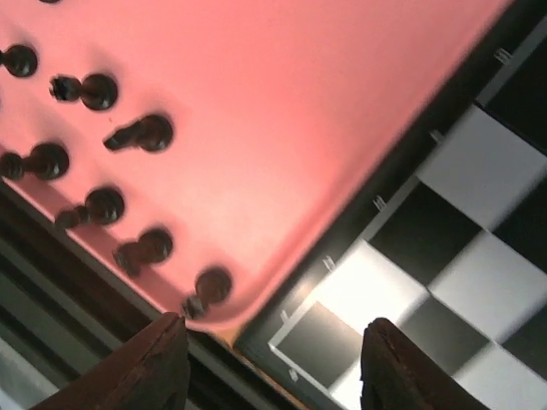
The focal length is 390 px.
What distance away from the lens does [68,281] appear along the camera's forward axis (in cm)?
22.1

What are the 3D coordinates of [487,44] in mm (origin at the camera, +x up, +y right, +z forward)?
(55, 73, 132)

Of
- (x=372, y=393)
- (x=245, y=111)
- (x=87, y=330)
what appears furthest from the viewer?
(x=87, y=330)

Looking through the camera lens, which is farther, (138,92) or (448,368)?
(138,92)

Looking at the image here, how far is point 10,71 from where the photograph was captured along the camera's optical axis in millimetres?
184

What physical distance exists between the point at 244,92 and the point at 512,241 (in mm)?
119

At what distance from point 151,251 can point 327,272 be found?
0.081 metres

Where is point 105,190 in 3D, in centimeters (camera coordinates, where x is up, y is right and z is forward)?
(0.7, -8.2, 19.1)

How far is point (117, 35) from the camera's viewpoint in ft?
0.576

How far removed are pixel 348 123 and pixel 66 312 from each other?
186mm

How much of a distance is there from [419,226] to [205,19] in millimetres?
122

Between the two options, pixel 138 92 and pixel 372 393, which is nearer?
pixel 372 393

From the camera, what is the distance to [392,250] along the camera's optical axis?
153 mm

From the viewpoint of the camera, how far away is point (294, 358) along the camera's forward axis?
172 millimetres

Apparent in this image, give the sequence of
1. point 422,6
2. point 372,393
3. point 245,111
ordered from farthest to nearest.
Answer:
point 245,111
point 422,6
point 372,393

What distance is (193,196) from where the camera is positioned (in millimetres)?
183

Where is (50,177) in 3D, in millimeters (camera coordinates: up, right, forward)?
(13, -109, 191)

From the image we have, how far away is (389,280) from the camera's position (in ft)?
0.509

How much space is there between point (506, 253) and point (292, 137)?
0.093 m

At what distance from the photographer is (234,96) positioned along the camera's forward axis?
169 mm

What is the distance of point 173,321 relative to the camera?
86 millimetres

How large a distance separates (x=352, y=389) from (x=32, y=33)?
0.220 meters

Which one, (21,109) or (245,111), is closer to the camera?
(245,111)
